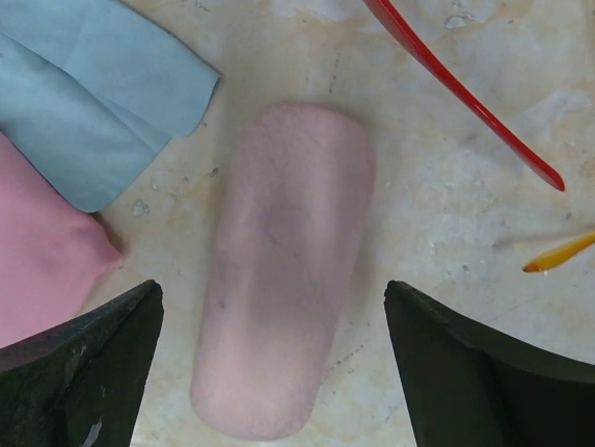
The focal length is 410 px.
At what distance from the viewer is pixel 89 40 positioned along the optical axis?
0.189m

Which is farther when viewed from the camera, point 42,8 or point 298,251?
point 42,8

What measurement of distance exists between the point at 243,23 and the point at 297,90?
39 millimetres

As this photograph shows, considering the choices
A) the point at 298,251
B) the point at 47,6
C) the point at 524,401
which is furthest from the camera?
the point at 47,6

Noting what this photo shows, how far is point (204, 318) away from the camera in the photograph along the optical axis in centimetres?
18.0

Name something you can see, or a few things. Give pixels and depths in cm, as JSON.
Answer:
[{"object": "pink oval case", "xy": [287, 271], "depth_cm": 16.6}]

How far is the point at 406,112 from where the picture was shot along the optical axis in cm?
18.6

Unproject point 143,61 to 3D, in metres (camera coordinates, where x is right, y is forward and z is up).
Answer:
(-0.072, 0.189, 0.076)

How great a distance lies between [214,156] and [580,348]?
20.2 cm

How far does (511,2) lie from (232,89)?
0.412 feet

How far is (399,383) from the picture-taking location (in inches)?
8.29

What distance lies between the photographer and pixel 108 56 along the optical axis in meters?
0.190

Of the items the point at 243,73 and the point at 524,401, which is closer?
the point at 524,401

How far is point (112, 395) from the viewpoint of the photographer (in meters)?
0.101

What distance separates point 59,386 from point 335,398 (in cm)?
16.6

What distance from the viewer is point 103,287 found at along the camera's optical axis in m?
0.216

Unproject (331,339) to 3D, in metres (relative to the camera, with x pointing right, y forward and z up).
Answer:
(0.015, 0.179, -0.051)

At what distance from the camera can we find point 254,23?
184mm
